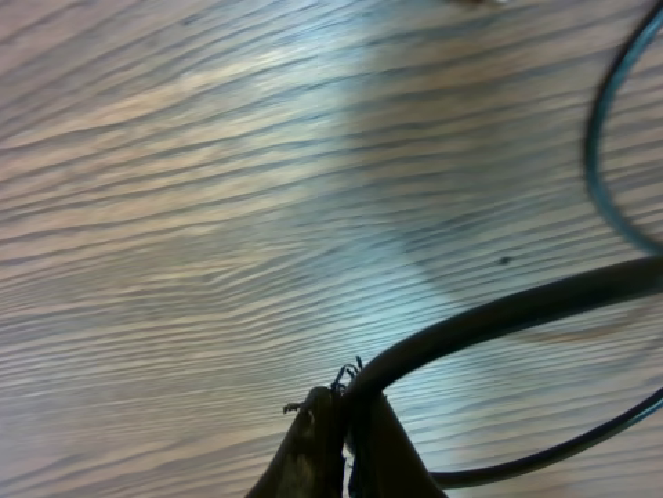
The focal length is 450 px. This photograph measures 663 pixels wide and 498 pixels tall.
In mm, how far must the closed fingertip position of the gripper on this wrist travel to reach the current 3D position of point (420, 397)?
121

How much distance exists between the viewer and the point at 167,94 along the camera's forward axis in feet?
0.51

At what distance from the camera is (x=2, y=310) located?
0.22 meters

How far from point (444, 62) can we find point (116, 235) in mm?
142

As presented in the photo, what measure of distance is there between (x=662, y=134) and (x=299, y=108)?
118 mm

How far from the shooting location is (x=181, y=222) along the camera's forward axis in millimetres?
179

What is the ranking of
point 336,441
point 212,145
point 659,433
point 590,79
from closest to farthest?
point 336,441
point 590,79
point 212,145
point 659,433

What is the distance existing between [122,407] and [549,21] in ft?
0.83

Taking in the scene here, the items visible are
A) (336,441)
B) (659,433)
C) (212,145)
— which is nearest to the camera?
(336,441)

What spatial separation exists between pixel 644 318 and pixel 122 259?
0.21m

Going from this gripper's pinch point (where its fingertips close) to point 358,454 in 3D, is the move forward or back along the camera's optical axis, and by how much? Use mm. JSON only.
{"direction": "back", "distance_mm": 26}

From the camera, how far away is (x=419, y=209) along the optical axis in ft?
0.53

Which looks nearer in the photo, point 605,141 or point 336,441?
point 336,441

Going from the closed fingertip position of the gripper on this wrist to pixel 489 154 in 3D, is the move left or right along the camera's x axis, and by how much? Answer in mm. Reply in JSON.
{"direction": "right", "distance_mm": 48}

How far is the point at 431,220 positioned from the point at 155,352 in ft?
0.47

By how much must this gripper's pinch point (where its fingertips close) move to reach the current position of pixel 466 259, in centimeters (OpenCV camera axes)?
(4.6, -3.0, 7.3)

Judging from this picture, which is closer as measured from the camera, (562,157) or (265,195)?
(562,157)

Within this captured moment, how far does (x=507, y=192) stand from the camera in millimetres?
153

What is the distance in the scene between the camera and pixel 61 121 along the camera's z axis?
167mm

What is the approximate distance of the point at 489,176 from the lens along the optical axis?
0.15m

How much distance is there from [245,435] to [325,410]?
175mm

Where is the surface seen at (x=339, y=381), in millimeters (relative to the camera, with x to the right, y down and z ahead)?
(4, 61, 207)

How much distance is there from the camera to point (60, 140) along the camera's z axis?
0.560ft

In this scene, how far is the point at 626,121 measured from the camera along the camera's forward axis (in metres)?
0.14

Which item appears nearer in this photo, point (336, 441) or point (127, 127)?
point (336, 441)

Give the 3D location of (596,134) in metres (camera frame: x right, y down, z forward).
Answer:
(0.086, -0.037, 0.139)

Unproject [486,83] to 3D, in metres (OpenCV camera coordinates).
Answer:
(0.049, -0.052, 0.138)
